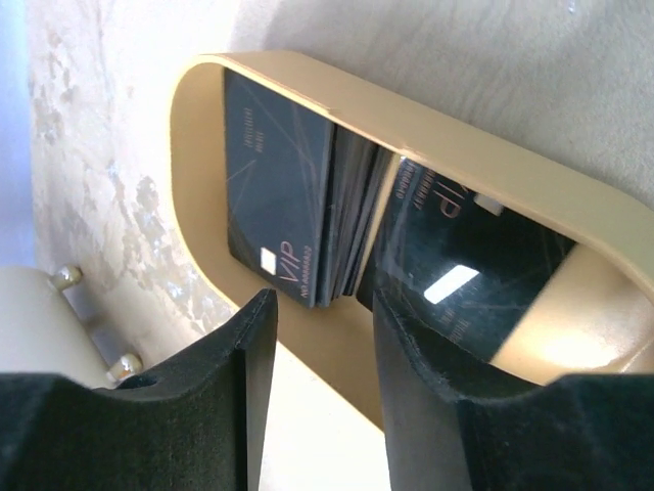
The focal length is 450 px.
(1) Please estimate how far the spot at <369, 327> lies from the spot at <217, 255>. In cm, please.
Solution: Approximately 7.8 centimeters.
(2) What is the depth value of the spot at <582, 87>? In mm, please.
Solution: Depth: 117 millimeters.
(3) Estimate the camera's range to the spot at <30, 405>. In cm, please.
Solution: About 3.3 centimeters from the camera.
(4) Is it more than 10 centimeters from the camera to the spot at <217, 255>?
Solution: yes
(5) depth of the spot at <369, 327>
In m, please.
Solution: I'd estimate 0.191 meters.
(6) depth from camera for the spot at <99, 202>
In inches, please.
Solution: It's roughly 14.8 inches from the lens.
